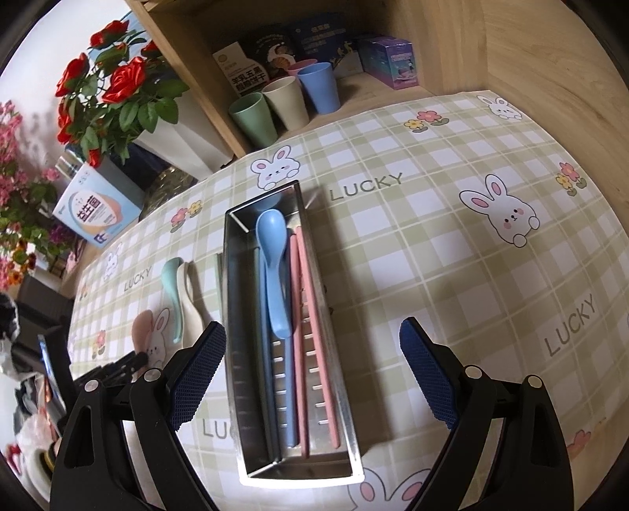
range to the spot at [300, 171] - 33.1 centimeters
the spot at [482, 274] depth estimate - 18.1 centimeters
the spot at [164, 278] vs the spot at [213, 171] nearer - the spot at [164, 278]
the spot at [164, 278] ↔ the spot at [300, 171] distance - 24.9 centimeters
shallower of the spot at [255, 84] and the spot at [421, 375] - the spot at [421, 375]
